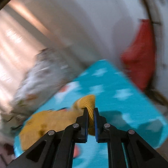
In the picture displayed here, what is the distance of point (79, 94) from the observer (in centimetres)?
35.8

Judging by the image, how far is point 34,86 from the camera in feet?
1.270

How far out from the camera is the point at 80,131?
70 mm

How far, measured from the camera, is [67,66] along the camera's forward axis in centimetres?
42.0

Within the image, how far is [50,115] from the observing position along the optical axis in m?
0.366

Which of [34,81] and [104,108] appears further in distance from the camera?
[34,81]

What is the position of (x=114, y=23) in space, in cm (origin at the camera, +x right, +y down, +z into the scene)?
(19.3, -41.1, 39.4)

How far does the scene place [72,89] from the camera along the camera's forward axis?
1.324 ft

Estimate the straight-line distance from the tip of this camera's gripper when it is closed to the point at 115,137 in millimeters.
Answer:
75

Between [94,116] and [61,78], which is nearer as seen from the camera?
[94,116]

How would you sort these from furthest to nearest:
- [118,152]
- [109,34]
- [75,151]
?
[109,34]
[75,151]
[118,152]

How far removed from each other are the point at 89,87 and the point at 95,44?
0.259 metres

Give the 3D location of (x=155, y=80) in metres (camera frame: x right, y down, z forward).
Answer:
(0.504, -0.033, 0.395)

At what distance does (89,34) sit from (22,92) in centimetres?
52.8

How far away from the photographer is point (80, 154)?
18.9 cm

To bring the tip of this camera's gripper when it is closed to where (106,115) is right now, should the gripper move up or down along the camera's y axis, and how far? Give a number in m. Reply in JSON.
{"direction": "down", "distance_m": 0.058}

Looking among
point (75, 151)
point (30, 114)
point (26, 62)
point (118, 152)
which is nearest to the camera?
point (118, 152)

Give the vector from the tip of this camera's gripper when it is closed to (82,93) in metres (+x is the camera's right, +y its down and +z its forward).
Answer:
(-0.018, -0.001, 0.227)

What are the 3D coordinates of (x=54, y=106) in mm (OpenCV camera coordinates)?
(-166, 123, 410)

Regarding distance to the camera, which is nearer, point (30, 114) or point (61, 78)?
point (61, 78)

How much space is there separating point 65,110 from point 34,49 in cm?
35.2

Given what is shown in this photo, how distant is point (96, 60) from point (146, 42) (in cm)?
32.1

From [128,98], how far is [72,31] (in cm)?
41.0

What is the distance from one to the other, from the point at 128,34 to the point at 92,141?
651mm

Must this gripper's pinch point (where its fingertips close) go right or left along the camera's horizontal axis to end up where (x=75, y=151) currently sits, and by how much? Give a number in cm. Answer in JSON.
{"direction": "left", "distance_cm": 4.5}

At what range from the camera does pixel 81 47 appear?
40.5 centimetres

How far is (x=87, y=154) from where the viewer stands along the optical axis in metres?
0.179
